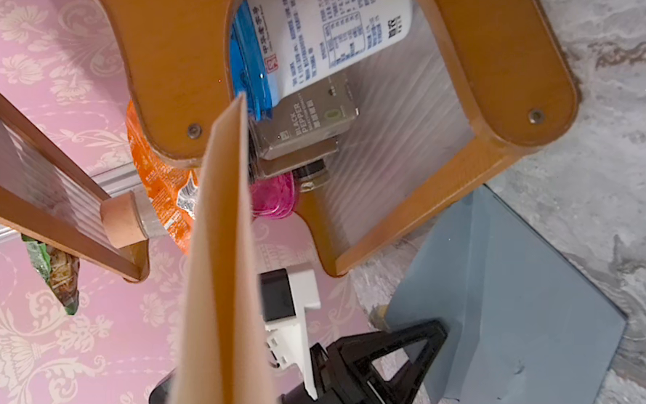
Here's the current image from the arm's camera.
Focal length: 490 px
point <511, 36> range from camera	23.3 cm
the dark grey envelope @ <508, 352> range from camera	34.7 cm
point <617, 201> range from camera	22.9 cm
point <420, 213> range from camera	35.5 cm
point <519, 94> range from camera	22.7 cm
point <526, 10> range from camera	23.7 cm
